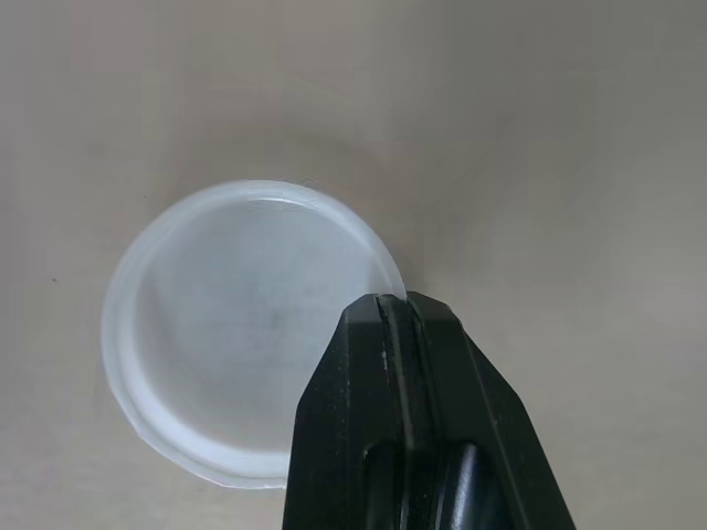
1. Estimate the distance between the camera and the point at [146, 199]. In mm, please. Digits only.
94
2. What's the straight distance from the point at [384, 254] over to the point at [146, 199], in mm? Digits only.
54
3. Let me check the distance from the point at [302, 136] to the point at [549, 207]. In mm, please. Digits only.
60
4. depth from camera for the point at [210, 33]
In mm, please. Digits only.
92
